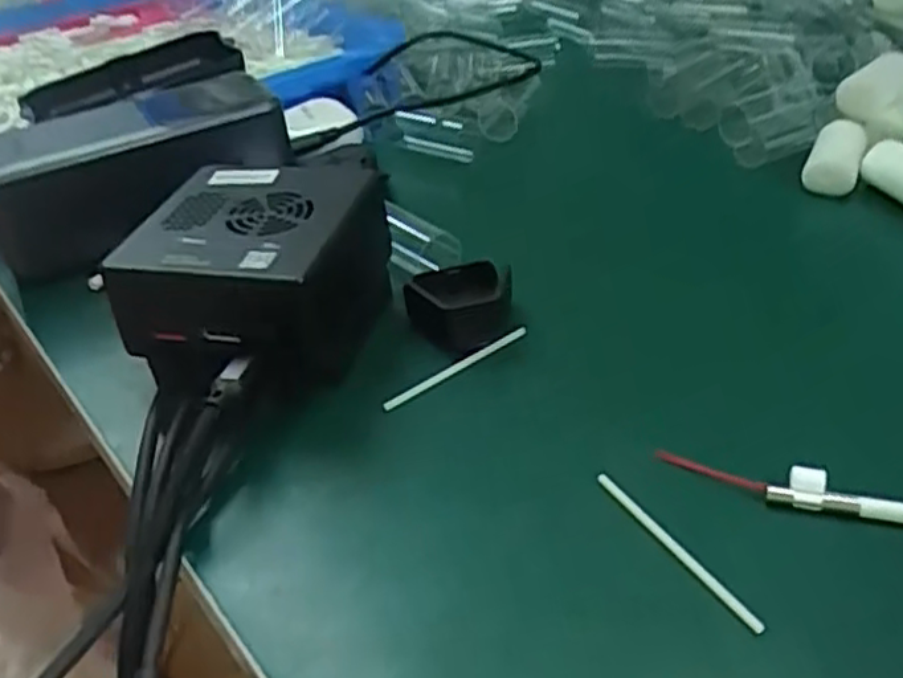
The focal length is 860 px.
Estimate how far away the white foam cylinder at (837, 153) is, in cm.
37.1
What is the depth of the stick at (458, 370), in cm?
29.1
